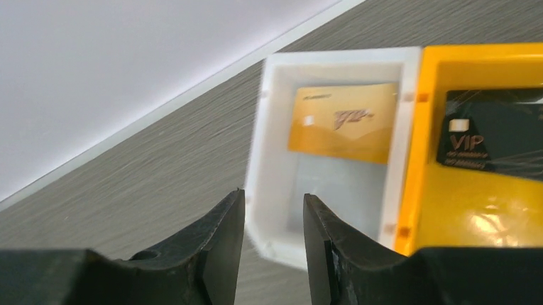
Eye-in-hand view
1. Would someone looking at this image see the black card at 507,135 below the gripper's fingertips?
no
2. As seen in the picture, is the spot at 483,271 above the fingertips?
no
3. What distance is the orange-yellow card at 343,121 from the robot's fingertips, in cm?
~14.0 cm
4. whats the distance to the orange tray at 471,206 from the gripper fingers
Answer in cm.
~18.5 cm
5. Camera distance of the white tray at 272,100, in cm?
~25.8 cm
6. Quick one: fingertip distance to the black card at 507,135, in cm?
~18.3 cm
